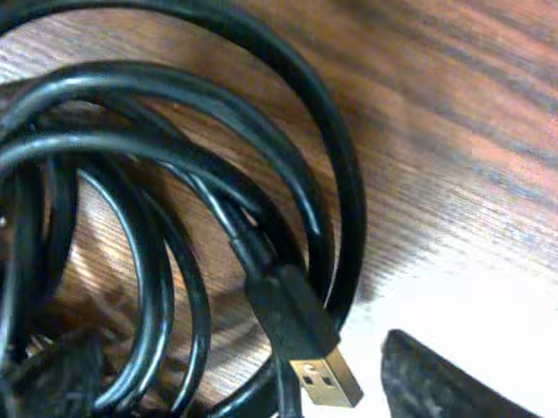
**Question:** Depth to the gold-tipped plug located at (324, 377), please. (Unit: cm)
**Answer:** 8.4 centimetres.

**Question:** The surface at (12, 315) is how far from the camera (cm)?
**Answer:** 9.2 centimetres.

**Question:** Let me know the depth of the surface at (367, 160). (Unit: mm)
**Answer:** 100 millimetres.

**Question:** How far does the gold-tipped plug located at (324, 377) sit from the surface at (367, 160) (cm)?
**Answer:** 5.4 centimetres.

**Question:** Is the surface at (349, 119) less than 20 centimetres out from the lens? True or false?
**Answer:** True.

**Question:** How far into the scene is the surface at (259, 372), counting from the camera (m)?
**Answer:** 0.112 metres.

